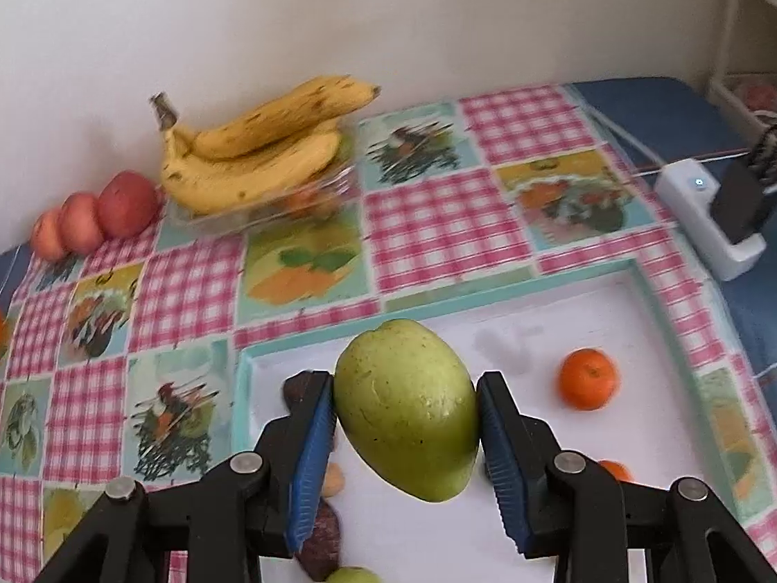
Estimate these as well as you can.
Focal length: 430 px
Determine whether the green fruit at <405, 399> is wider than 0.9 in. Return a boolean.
True
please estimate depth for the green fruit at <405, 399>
4.0 in
